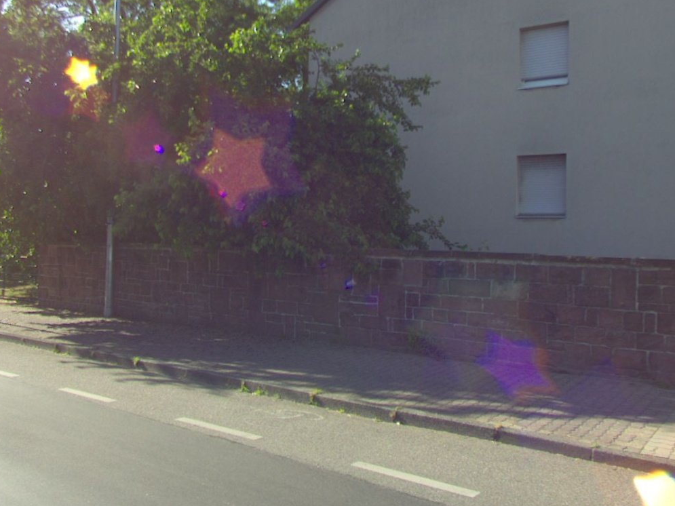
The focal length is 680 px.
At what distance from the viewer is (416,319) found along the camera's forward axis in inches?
364

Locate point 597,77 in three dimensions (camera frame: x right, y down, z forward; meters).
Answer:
(5.36, -3.54, 14.42)

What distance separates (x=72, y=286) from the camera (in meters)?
14.1

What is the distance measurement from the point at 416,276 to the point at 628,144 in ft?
23.6

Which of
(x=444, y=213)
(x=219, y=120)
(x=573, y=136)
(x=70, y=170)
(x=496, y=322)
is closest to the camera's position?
(x=496, y=322)

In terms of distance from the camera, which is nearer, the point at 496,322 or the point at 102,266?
the point at 496,322

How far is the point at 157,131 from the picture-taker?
13.1 meters

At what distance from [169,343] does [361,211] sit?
12.1ft

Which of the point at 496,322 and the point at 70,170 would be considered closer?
the point at 496,322

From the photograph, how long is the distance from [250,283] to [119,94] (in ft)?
16.2

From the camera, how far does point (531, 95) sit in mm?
15130

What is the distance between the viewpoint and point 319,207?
469 inches

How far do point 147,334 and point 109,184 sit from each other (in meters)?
2.62

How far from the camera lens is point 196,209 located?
35.9 ft

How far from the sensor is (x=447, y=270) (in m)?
8.94

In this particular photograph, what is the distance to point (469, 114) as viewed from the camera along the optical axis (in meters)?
15.8

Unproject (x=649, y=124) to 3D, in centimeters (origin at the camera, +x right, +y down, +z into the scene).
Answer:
(618, -249, 1391)

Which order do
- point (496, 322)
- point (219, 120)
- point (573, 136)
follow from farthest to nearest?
1. point (573, 136)
2. point (219, 120)
3. point (496, 322)

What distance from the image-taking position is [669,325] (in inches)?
293

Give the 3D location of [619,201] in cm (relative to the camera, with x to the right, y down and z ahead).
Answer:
(570, -102, 1425)

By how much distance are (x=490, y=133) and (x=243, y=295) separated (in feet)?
24.6

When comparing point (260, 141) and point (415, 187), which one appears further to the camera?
point (415, 187)

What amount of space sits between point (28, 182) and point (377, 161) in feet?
22.6
